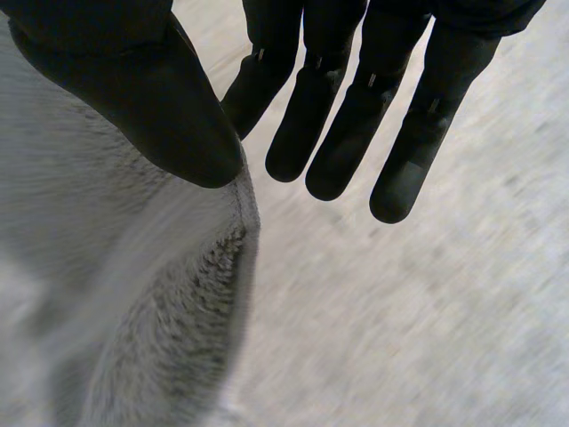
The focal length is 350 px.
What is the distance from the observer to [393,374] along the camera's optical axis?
49.8 centimetres

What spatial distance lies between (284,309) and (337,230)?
141mm

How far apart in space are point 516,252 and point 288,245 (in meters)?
0.356

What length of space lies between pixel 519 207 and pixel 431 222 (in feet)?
0.488

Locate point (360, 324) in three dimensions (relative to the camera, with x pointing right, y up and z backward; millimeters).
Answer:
(116, -166, -511)

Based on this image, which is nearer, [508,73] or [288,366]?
[288,366]

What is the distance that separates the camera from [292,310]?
510mm

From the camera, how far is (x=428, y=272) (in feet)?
1.742

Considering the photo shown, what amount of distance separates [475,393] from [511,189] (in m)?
0.317

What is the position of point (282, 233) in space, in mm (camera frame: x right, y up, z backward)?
(1, -35, -533)

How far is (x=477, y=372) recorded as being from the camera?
0.503 m

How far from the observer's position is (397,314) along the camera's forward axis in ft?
1.693

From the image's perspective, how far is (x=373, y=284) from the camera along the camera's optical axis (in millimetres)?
523

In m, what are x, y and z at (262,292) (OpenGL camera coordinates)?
(-0.027, -0.119, -0.512)

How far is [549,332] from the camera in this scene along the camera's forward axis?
515 mm

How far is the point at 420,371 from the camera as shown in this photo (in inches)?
19.68

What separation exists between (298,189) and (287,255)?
4.08 inches

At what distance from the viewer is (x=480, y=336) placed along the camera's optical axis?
514 mm

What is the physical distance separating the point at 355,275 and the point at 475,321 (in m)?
0.192
